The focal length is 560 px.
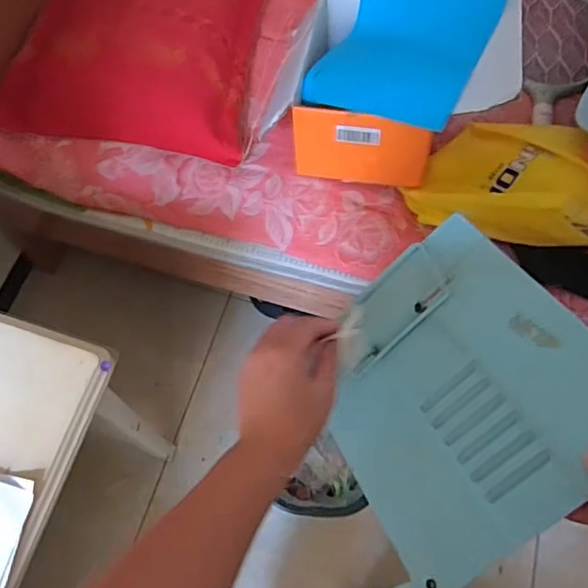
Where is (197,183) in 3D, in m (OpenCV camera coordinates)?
(-0.186, -0.212, 1.053)

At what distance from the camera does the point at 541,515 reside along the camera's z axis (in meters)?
0.389

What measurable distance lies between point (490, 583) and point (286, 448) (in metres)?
1.084

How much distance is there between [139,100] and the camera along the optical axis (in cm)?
104.3

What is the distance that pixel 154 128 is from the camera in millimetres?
1051

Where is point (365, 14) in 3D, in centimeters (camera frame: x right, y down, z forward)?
(13.1, -52.1, 103.9)

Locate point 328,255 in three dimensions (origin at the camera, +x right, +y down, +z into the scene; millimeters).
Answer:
(60, -70, 1027)

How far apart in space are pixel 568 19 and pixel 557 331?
1.109 m

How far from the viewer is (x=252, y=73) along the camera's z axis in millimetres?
1165

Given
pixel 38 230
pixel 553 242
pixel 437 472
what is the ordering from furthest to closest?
pixel 38 230, pixel 553 242, pixel 437 472

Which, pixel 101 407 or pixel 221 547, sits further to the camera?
pixel 101 407

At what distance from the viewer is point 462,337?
46.2 centimetres

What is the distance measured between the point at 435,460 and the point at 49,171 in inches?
34.93

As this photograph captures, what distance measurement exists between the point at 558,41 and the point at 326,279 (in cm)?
74.8

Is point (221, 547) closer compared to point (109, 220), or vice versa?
point (221, 547)

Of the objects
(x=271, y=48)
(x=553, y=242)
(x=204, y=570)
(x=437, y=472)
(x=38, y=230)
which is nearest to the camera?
(x=204, y=570)

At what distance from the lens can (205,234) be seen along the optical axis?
105.5cm

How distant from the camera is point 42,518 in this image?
0.543 meters

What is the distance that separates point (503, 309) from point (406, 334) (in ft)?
0.267

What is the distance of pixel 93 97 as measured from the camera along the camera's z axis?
1035mm

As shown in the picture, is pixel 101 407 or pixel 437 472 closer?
pixel 437 472

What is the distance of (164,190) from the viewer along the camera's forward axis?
1050 millimetres

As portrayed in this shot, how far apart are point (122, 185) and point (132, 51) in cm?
25.7
